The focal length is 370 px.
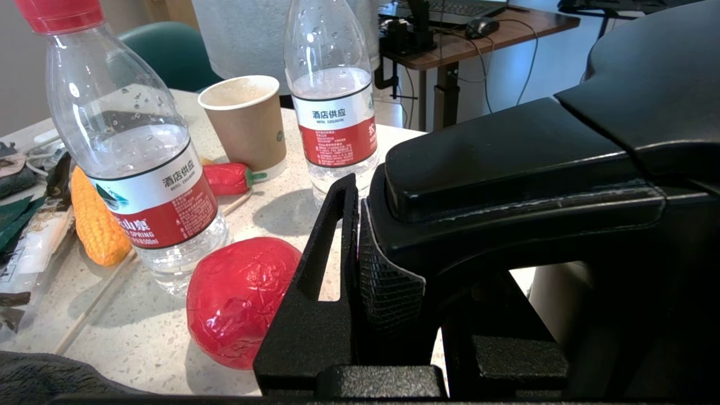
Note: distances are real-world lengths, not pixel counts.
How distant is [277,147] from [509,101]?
1348 mm

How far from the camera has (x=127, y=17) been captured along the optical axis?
68.29 inches

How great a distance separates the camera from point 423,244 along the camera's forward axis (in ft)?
0.225

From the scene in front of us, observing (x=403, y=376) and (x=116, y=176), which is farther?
(x=116, y=176)

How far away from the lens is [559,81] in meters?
1.358

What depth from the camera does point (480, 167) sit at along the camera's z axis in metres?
0.071

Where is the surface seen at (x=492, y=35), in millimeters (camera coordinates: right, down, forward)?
(341, -447, 939)

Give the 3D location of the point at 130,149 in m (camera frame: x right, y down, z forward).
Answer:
(-0.128, -0.032, 0.202)

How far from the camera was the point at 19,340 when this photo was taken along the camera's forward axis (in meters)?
0.267

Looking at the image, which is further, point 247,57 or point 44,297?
point 247,57

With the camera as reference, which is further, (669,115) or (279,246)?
(279,246)

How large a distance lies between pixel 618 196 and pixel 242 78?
0.399 meters

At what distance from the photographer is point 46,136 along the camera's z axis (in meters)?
0.451

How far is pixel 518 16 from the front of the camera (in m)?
1.025

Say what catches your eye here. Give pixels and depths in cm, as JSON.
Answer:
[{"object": "red ball", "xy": [239, 298], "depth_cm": 19.9}, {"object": "paper cup", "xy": [247, 121], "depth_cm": 34.9}]

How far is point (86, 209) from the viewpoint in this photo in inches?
12.56

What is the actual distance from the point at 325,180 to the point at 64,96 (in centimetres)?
17.7

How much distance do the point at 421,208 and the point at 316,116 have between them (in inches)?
8.50
